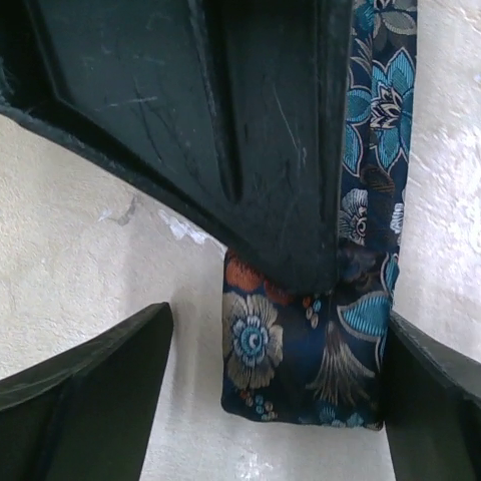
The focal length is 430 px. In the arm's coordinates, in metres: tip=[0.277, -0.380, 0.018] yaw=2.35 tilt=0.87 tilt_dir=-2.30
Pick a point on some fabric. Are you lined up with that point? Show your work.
Fabric: pixel (305, 343)
Where the gripper would land if lowered straight down: (269, 313)
Offset right in the image ≈ 0.013 m
Offset up in the image ≈ -0.003 m
Image right, in the arm's axes = (cos(yaw), sin(yaw)) = (cos(2.35), sin(2.35)) = (-0.703, 0.711)
Image up, in the arm's axes = (-sin(yaw), cos(yaw)) = (-0.711, -0.703)
Move = offset right · image right + offset up · image up = 0.013 · (-0.703, 0.711) + (-0.003) · (-0.711, -0.703) = (-0.007, 0.011) m
Target = tip + move = (0.277, -0.380) + (-0.007, 0.011) = (0.270, -0.369) m
Length of the move = √((-0.007)² + 0.011²) = 0.013 m
Lined up (within 0.02 m)? 0.013 < 0.02, so yes
